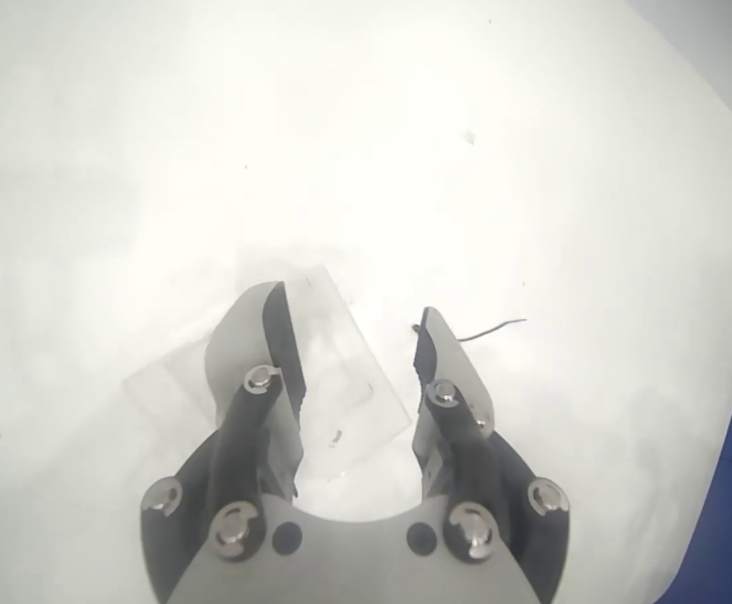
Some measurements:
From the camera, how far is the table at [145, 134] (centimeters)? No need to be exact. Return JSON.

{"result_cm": 15}

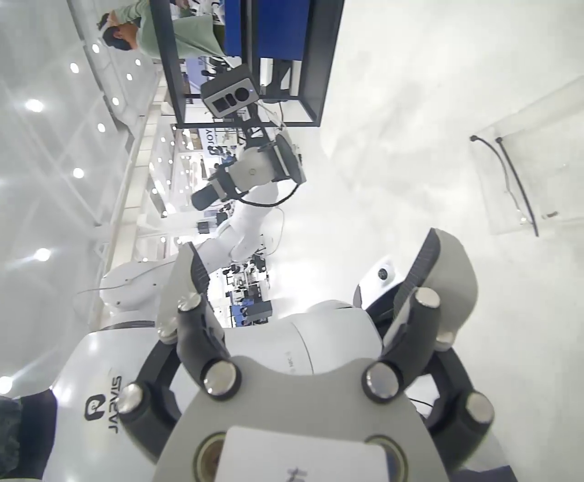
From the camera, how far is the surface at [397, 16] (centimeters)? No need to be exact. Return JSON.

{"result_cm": 29}

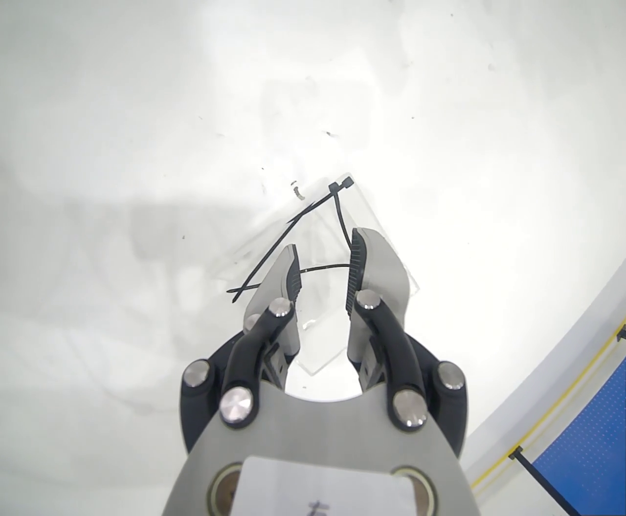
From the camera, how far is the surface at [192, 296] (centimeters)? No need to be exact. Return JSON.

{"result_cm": 16}

